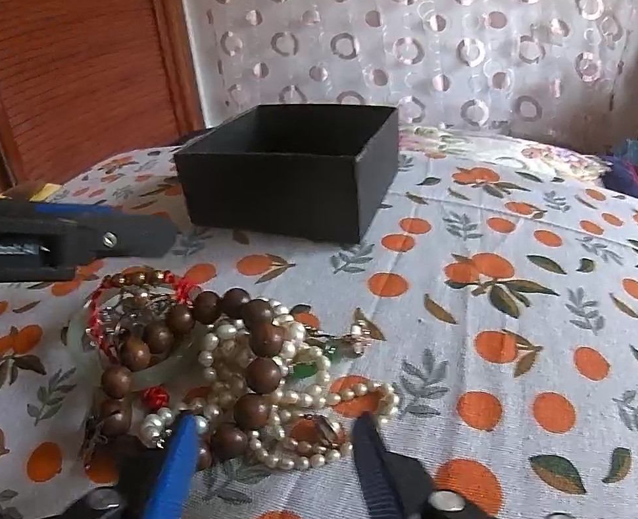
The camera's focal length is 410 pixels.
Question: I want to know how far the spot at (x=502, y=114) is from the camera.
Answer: Approximately 1.864 meters.

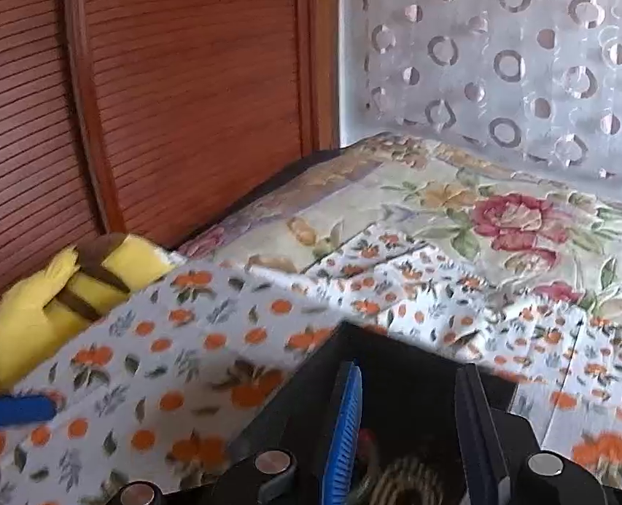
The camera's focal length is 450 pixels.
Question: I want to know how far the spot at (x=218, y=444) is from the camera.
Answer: Approximately 0.294 meters.

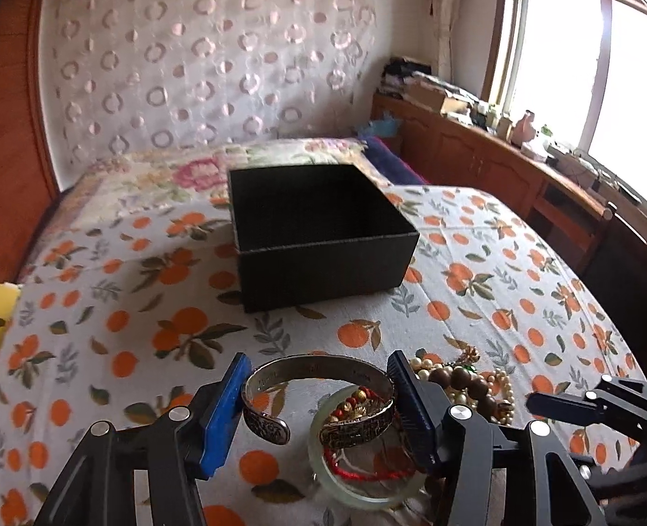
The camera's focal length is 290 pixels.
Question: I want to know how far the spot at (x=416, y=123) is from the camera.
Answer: Approximately 1.665 meters.

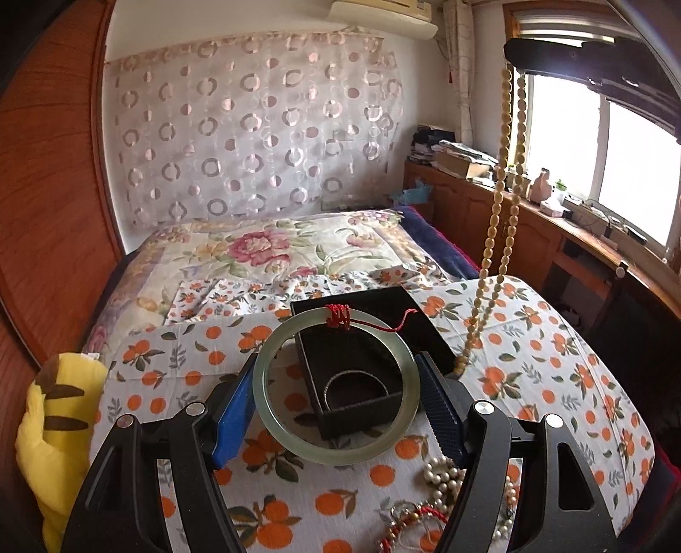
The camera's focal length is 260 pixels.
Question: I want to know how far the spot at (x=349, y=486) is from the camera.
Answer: Approximately 0.166 meters.

